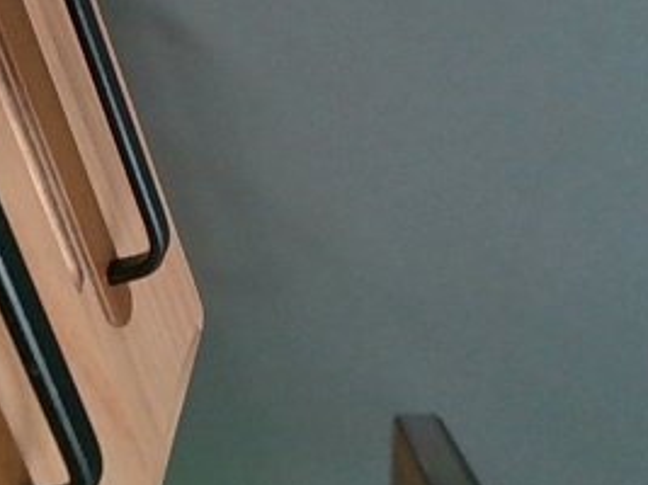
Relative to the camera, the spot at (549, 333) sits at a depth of 56.5 cm.
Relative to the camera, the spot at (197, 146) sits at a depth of 52.2 cm.
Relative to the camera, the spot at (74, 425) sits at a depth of 26.3 cm.
